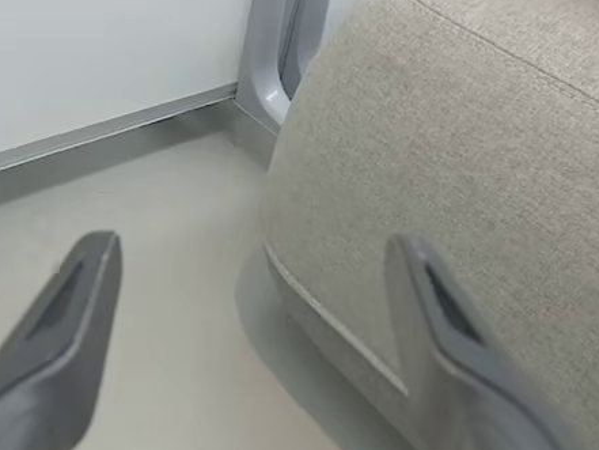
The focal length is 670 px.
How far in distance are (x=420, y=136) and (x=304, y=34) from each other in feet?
1.371

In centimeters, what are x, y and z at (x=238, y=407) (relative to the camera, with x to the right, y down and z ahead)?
(-4.8, 14.6, 52.9)

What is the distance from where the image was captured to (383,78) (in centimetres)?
38.9

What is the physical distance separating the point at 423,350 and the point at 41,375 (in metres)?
0.049

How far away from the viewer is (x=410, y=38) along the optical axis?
15.04 inches

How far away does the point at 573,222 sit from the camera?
0.328 meters

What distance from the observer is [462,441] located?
78mm

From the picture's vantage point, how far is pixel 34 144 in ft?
1.937

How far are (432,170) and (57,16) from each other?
1.131 feet

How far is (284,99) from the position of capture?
73.9 cm

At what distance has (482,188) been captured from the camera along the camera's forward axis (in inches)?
13.88

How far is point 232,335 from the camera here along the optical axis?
1.898ft

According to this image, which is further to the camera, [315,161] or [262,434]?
[262,434]

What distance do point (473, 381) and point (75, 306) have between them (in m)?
0.051

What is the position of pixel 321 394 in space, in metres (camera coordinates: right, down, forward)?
(0.019, 0.142, 0.557)

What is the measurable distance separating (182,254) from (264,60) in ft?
0.795

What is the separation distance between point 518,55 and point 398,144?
0.077 meters

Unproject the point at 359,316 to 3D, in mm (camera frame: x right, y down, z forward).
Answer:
(40, 60, 442)

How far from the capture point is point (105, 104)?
621 mm
